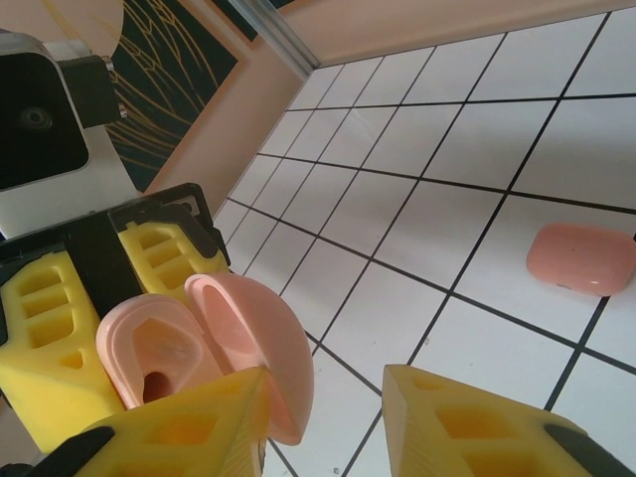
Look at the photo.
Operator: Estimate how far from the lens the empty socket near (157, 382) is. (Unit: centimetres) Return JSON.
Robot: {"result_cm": 9.2}
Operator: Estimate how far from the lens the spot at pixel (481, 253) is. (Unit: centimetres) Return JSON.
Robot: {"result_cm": 32.2}
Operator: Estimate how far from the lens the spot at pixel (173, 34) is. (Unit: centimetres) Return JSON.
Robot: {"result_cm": 67.4}
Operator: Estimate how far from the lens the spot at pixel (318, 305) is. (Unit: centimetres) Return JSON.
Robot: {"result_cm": 42.1}
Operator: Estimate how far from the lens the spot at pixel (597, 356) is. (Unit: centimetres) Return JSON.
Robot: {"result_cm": 23.5}
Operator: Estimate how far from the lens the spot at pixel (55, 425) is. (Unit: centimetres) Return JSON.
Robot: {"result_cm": 9.6}
